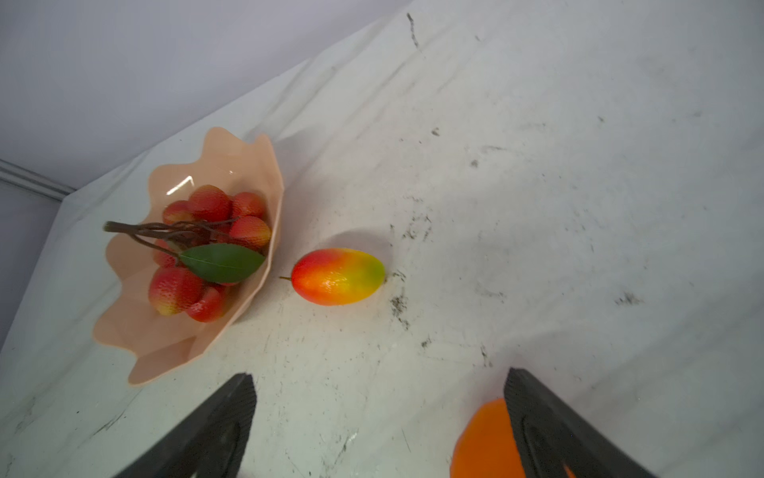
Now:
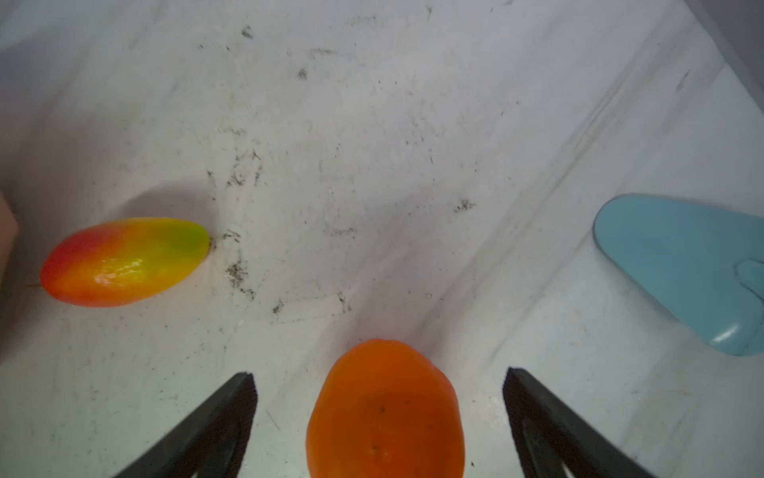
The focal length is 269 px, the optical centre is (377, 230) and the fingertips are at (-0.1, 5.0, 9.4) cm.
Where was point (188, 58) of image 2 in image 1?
[391, 147]
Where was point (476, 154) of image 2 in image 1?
[646, 251]
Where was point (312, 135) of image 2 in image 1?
[476, 210]
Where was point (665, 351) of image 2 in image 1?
out of view
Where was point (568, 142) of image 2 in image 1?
out of view
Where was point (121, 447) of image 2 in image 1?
[293, 410]
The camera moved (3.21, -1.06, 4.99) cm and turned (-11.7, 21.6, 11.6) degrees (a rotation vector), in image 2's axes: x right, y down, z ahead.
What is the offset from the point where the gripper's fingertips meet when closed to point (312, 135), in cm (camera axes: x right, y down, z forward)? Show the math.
Match in image 1: (476, 210)
Lens distortion: small
Corrected for the turn = (476, 210) rotated by (11.7, -21.6, -11.6) degrees = (361, 146)
Shift in x = 361 - 312 = 49 px
Pixels from centre = 361 - 377 = -16 px
Depth = (focal length * move right - pixels from centre * move ahead) / shift = (269 * 3.21 - (-16) * 4.99) / 49 = (863.49 - (-79.84)) / 49 = 943.33 / 49 = 19.3 cm
Right of the camera ≈ -4.6 cm
Down from the camera ≈ -6.4 cm
From the fingertips = (right, down, depth) - fingertips = (-4.6, -6.4, 19.3) - (-0.1, 5.0, 9.4) = (-4.5, -11.4, 9.9) cm
Between the fingers? no
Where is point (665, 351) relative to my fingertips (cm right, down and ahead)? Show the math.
Match in image 1: out of view, so can't triangulate
Estimated depth ≈ 15.6 cm
Right of the camera ≈ 16.8 cm
Down from the camera ≈ 6.6 cm
From the fingertips = (right, down, depth) - fingertips = (16.8, 6.6, 15.6) - (-0.1, 5.0, 9.4) = (16.9, 1.6, 6.2) cm
Between the fingers? no
